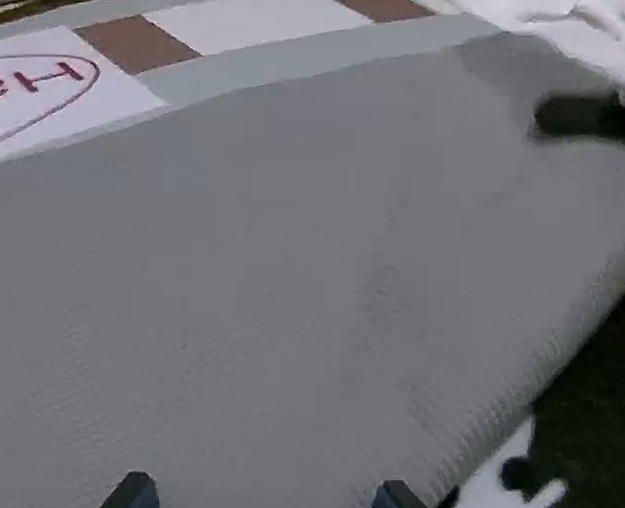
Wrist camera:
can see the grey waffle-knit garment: Yes
